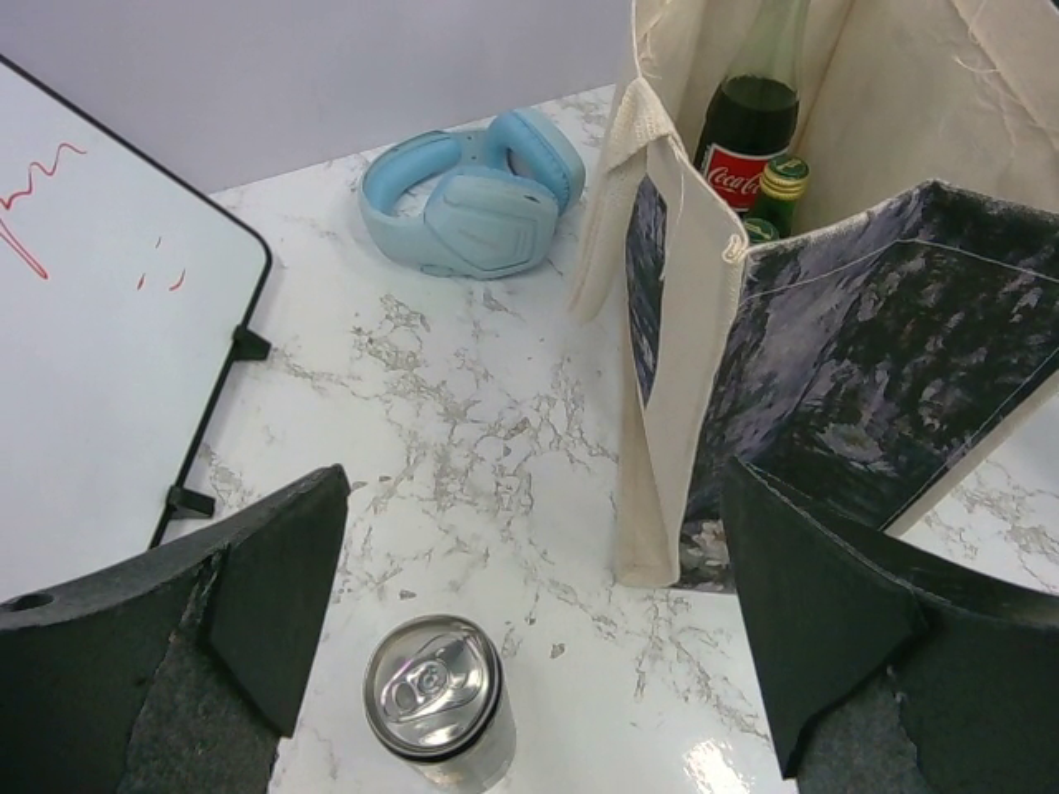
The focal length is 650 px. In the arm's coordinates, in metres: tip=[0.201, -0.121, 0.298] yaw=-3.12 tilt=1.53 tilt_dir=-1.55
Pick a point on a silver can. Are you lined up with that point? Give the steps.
Silver can: at (436, 698)
Spot straight below the gripper: (528, 731)
Offset right in the picture ~ -0.037 m
Offset up in the picture ~ -0.015 m (measured in the arm's xy plane; from this camera angle, the point appears above the landing spot)
Picture right, in the arm's axes = (cos(yaw), sin(yaw)) = (cos(-3.12), sin(-3.12)) = (-1.000, -0.022)
Picture up, in the arm's axes = (-sin(yaw), cos(yaw)) = (0.022, -1.000)
Move = offset right * picture right + offset up * picture up = -0.037 * (-1.000, -0.022) + (-0.015) * (0.022, -1.000) = (0.037, 0.016) m
New position = tip + move = (0.201, -0.121) + (0.037, 0.016) = (0.238, -0.105) m
Length of the move = sqrt(0.037**2 + 0.016**2) = 0.040 m
Lined up (within 0.02 m)? 0.040 >= 0.02, so no
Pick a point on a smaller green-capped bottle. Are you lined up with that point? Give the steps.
Smaller green-capped bottle: at (785, 177)
Spot straight below the gripper: (528, 731)
Offset right in the picture ~ 0.152 m
Offset up in the picture ~ 0.268 m
Picture right, in the arm's axes = (cos(yaw), sin(yaw)) = (cos(-3.12), sin(-3.12)) = (-1.000, -0.022)
Picture up, in the arm's axes = (-sin(yaw), cos(yaw)) = (0.022, -1.000)
Move = offset right * picture right + offset up * picture up = 0.152 * (-1.000, -0.022) + 0.268 * (0.022, -1.000) = (-0.146, -0.271) m
New position = tip + move = (0.201, -0.121) + (-0.146, -0.271) = (0.055, -0.392) m
Length of the move = sqrt((-0.146)**2 + (-0.271)**2) = 0.308 m
Lined up (within 0.02 m)? 0.308 >= 0.02, so no
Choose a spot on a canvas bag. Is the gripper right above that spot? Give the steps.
Canvas bag: at (920, 90)
Spot straight below the gripper: (528, 731)
Offset right in the picture ~ 0.212 m
Offset up in the picture ~ 0.272 m
Picture right, in the arm's axes = (cos(yaw), sin(yaw)) = (cos(-3.12), sin(-3.12)) = (-1.000, -0.022)
Picture up, in the arm's axes = (-sin(yaw), cos(yaw)) = (0.022, -1.000)
Move = offset right * picture right + offset up * picture up = 0.212 * (-1.000, -0.022) + 0.272 * (0.022, -1.000) = (-0.206, -0.277) m
New position = tip + move = (0.201, -0.121) + (-0.206, -0.277) = (-0.005, -0.398) m
Length of the move = sqrt((-0.206)**2 + (-0.277)**2) = 0.345 m
Lined up (within 0.02 m)? 0.345 >= 0.02, so no
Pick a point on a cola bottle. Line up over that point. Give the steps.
Cola bottle: at (752, 114)
Spot straight below the gripper: (528, 731)
Offset right in the picture ~ 0.140 m
Offset up in the picture ~ 0.321 m
Picture right, in the arm's axes = (cos(yaw), sin(yaw)) = (cos(-3.12), sin(-3.12)) = (-1.000, -0.022)
Picture up, in the arm's axes = (-sin(yaw), cos(yaw)) = (0.022, -1.000)
Move = offset right * picture right + offset up * picture up = 0.140 * (-1.000, -0.022) + 0.321 * (0.022, -1.000) = (-0.133, -0.324) m
New position = tip + move = (0.201, -0.121) + (-0.133, -0.324) = (0.068, -0.445) m
Length of the move = sqrt((-0.133)**2 + (-0.324)**2) = 0.350 m
Lined up before moving (within 0.02 m)? 0.350 >= 0.02, so no
